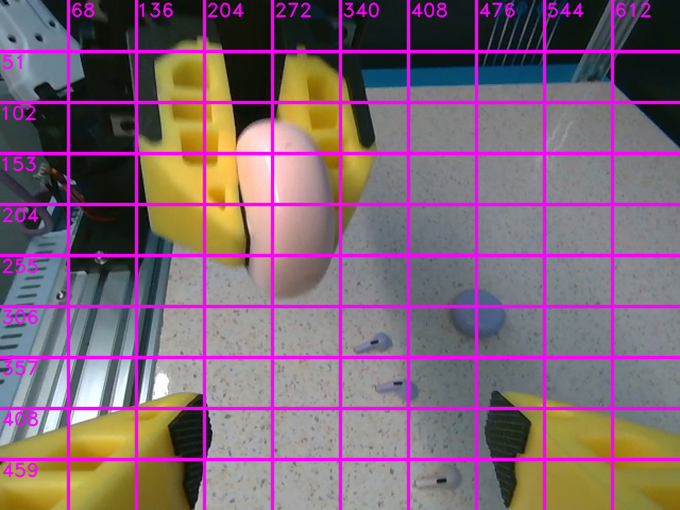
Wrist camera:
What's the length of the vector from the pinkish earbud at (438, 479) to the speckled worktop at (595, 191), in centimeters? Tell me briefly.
Straight line: 42.6 centimetres.
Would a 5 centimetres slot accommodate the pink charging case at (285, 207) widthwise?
yes
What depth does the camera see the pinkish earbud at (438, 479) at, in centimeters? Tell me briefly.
Close to 31.0 centimetres.
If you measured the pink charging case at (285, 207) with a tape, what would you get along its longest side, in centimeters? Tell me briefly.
Best guess, 4.8 centimetres.
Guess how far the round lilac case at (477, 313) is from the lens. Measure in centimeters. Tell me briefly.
Depth: 38.9 centimetres.
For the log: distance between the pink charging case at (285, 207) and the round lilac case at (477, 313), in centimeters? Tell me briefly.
About 32.8 centimetres apart.
